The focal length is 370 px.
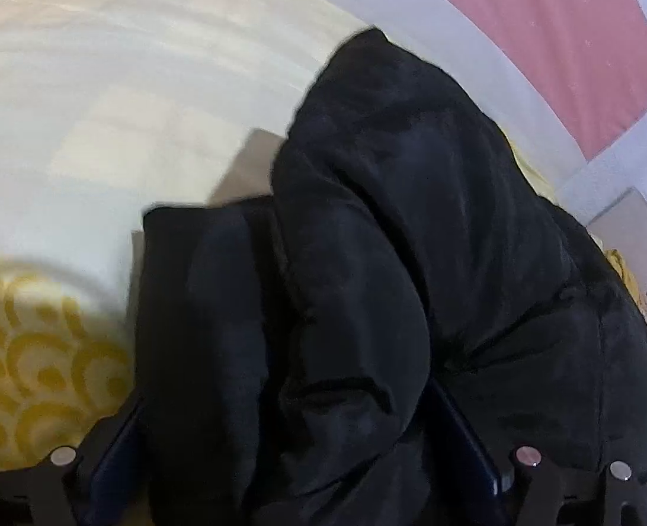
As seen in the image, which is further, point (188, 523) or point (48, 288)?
point (48, 288)

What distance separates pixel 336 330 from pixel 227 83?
216mm

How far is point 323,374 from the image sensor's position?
0.266 ft

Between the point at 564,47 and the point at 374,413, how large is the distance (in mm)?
954

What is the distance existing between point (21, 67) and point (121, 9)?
0.13 m

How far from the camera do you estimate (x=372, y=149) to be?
10.5 cm

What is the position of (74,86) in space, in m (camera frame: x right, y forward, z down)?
(-0.127, 0.141, -0.095)

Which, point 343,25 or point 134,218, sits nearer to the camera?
point 134,218

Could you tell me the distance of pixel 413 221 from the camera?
0.10 m

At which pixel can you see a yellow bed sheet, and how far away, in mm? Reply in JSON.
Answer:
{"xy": [31, 82], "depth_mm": 123}

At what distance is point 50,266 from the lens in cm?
9.4

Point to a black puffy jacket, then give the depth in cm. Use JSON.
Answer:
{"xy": [387, 229], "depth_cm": 10.3}

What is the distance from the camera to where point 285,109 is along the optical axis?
256mm

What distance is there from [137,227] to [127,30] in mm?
186

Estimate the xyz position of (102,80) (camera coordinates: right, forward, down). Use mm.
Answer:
(-119, 156, -104)

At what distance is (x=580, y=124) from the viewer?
31.37 inches

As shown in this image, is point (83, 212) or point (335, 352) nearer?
point (335, 352)

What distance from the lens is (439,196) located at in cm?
11.2

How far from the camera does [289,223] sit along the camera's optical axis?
9.5cm
